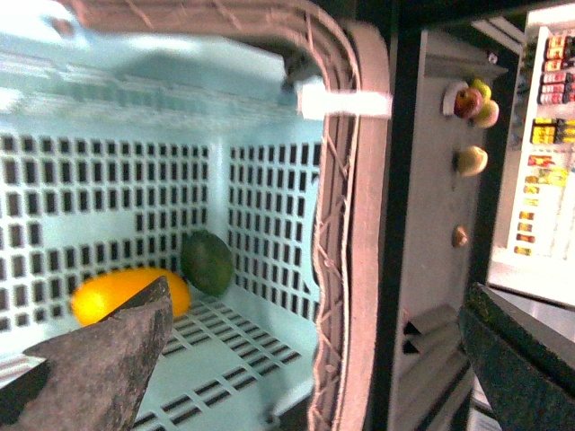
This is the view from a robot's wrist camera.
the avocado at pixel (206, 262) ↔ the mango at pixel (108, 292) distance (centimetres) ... 10
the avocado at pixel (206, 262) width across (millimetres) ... 60
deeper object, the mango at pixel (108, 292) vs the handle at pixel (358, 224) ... mango
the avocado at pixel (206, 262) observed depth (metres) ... 0.40
